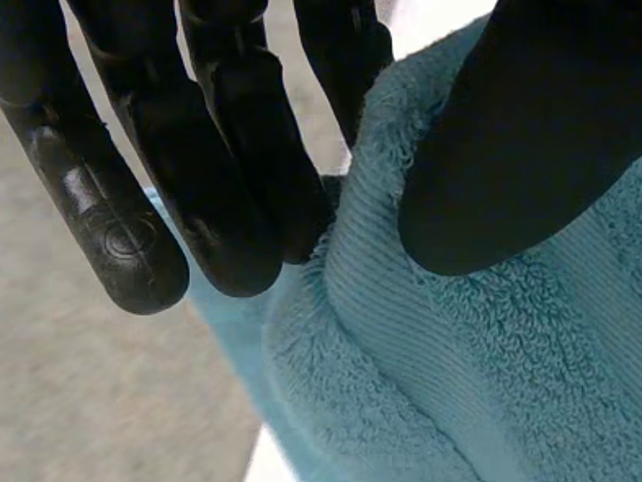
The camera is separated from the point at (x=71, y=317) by five hundred fifty-six millimetres.
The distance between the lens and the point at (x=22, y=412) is five hundred eighteen millimetres.
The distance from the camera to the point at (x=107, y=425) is five hundred forty-five millimetres.
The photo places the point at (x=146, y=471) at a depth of five hundred fifty millimetres.
